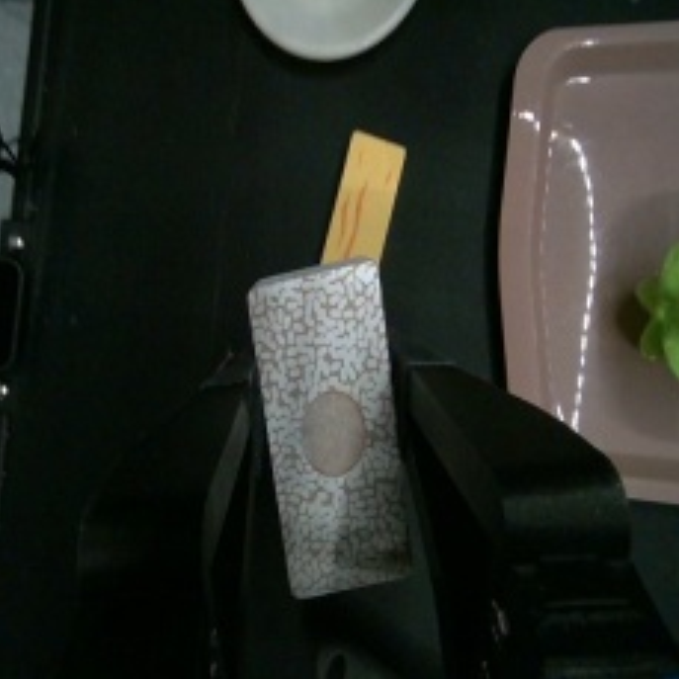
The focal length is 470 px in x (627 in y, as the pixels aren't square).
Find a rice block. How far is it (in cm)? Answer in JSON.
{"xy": [330, 461], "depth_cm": 12.1}
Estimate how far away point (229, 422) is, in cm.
9.6
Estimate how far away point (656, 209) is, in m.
0.210
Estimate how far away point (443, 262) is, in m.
0.232
